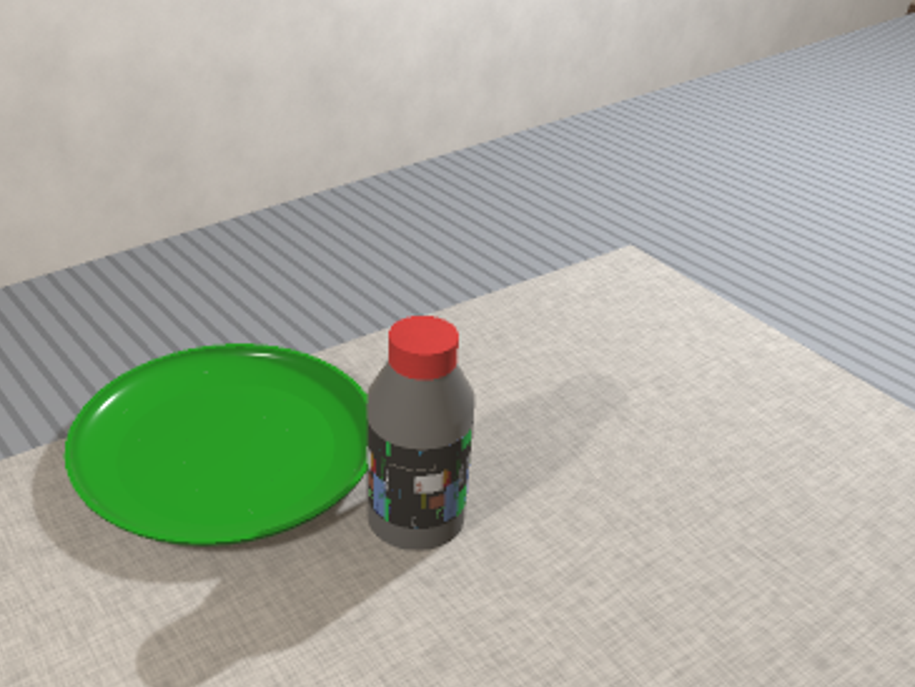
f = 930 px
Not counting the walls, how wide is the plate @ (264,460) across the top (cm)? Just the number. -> 15.6
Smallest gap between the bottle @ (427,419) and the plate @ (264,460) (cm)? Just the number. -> 0.5
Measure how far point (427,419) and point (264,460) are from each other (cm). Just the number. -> 12.6
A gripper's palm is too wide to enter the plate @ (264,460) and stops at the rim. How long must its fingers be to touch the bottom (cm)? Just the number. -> 1.2
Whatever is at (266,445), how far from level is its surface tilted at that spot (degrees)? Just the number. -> 0
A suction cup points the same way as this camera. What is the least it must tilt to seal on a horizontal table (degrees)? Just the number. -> 56
